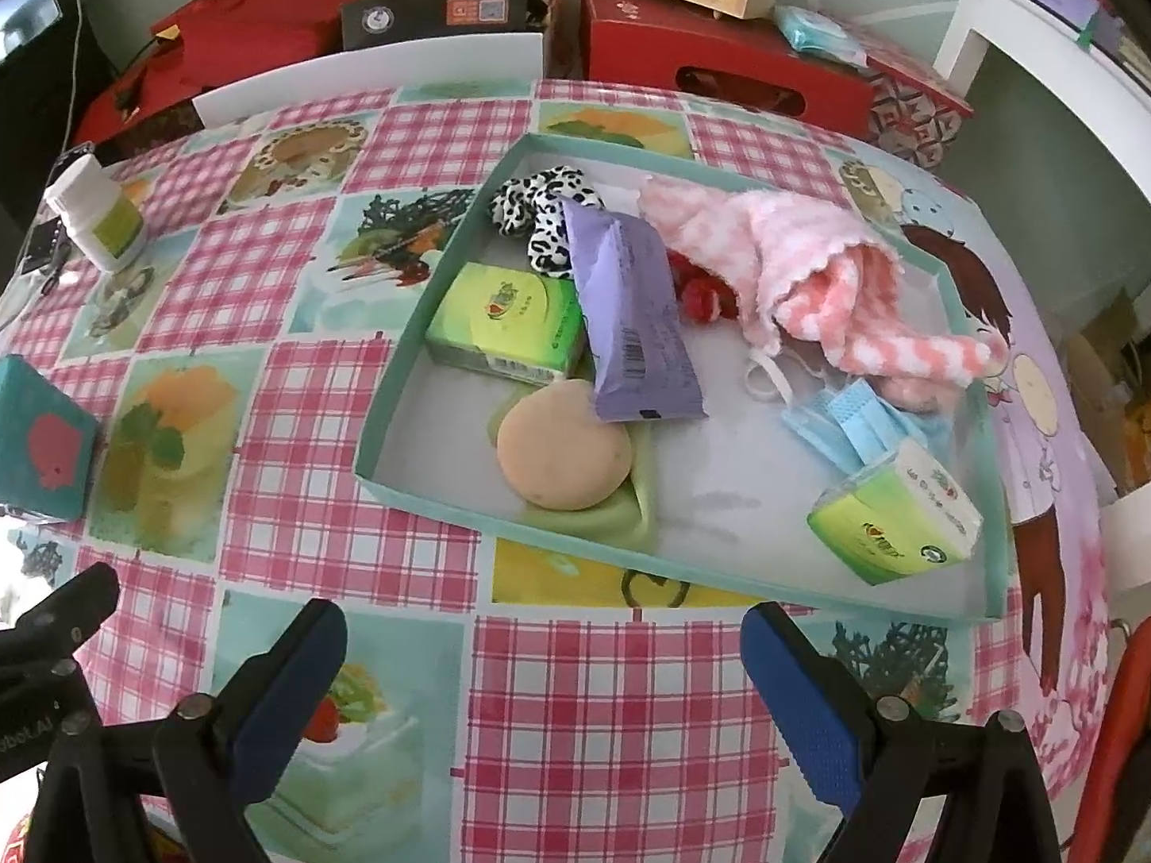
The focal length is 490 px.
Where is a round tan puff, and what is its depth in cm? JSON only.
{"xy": [562, 447], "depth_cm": 18.0}
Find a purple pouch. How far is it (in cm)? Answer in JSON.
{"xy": [629, 316], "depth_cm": 17.3}
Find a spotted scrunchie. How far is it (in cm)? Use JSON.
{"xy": [538, 208], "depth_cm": 20.4}
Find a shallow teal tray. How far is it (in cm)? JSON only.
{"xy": [403, 410], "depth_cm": 20.6}
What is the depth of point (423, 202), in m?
0.265
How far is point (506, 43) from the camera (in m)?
0.329
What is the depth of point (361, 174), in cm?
28.0
